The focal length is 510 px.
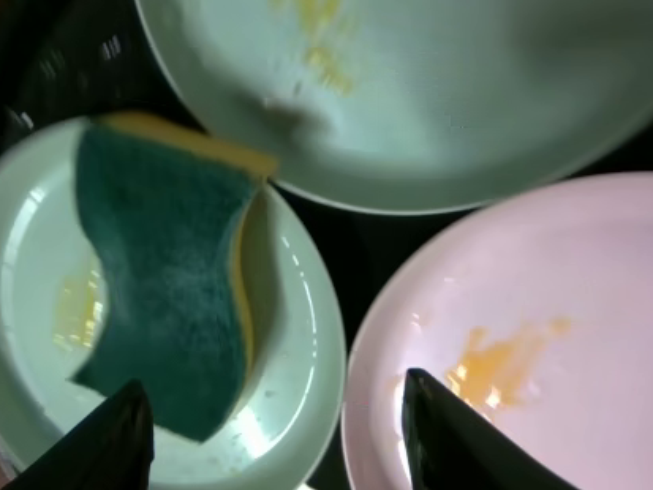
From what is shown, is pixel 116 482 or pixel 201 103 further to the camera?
pixel 201 103

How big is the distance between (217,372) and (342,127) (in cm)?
9.9

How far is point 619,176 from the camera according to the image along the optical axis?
0.512ft

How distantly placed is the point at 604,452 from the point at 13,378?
10.04 inches

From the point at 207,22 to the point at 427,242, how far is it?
113 mm

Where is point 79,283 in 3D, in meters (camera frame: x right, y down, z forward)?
(-0.113, 0.018, 0.224)

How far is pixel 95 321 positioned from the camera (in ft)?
0.744

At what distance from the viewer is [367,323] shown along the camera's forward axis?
7.40 inches

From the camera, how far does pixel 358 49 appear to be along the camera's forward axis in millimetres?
177

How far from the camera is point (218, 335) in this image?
0.593ft

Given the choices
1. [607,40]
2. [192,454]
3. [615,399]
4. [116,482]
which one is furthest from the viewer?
[192,454]

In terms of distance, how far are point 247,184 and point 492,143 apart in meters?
0.082

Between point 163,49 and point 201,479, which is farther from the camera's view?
point 201,479

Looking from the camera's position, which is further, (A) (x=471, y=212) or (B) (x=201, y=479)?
(B) (x=201, y=479)

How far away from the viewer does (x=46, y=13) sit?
19.8 centimetres

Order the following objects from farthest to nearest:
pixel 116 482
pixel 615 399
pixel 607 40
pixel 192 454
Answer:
pixel 192 454, pixel 615 399, pixel 607 40, pixel 116 482

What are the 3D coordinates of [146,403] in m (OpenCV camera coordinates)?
(-0.033, 0.029, 0.091)

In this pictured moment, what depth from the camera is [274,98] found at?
18.6cm

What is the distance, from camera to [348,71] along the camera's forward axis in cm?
18.0

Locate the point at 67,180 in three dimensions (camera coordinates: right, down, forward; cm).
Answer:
(-11.1, -2.7, 20.7)

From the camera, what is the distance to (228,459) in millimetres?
228

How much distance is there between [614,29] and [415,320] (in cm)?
10.8
